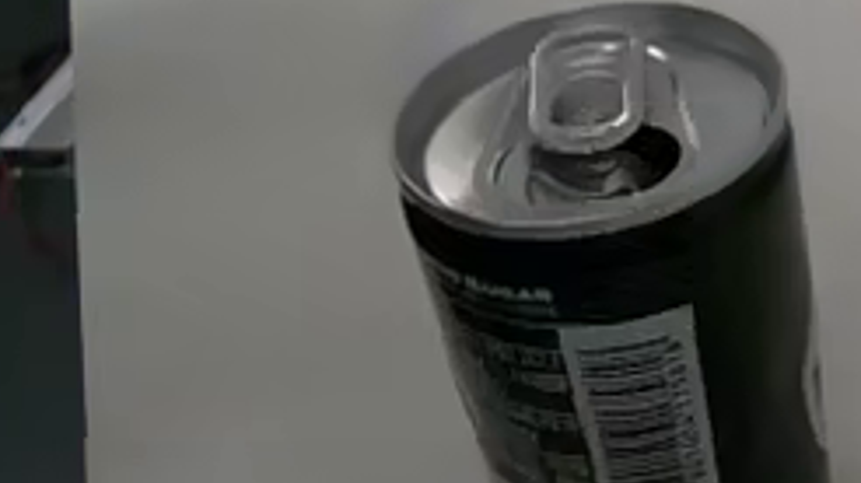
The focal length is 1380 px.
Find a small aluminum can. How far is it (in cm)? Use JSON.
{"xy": [617, 257], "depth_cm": 16.3}
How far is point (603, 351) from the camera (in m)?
0.171
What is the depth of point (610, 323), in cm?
16.8
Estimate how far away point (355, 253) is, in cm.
33.6
